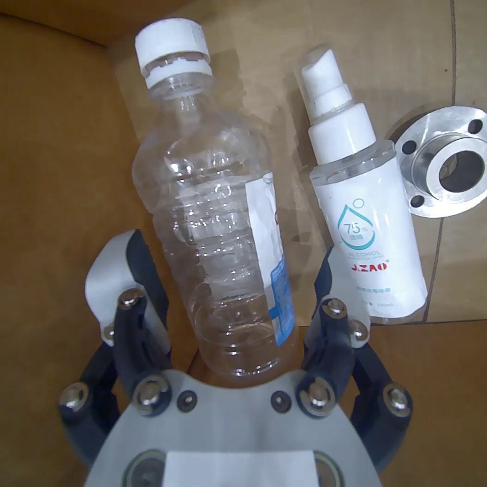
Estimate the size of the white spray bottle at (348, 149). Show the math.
Real span: about 14.7 cm
Endpoints: (321, 45), (392, 317)
Span in the image = sqrt((392 - 321)^2 + (317 - 45)^2) = 281 px
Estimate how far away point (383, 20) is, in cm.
9.3
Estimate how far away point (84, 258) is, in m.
0.107
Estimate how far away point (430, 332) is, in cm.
14.5
